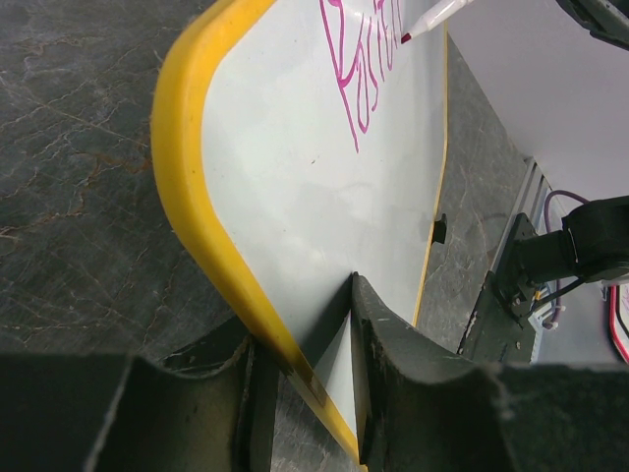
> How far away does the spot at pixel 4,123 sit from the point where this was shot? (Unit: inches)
7.7
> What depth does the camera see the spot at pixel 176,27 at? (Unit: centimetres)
28.6
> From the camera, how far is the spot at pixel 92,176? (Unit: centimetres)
21.5
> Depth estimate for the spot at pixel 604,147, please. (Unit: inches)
26.5
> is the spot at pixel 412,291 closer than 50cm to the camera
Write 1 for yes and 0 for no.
1
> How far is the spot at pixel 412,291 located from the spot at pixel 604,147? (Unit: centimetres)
60.3
